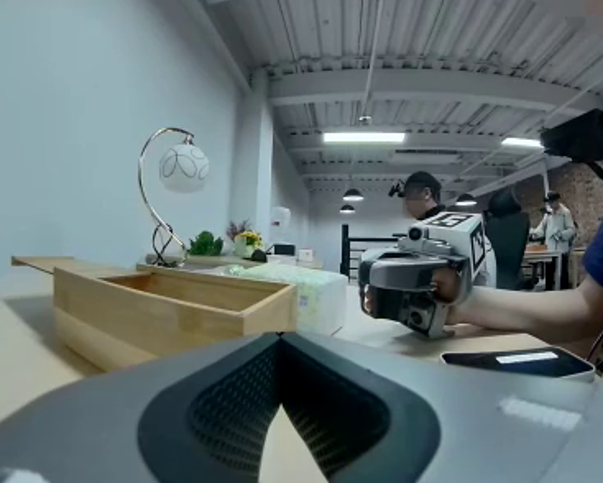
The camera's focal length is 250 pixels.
The distance from the camera to pixel 40,197 is 65 cm.
The distance from the camera to pixel 344,329 is 39 cm.
The distance from the camera to pixel 418,197 is 129 cm.
The distance from the camera to pixel 483,92 is 215 cm.
The distance from the camera to pixel 442,82 is 222 cm.
The distance from the camera to pixel 493,322 is 32 cm.
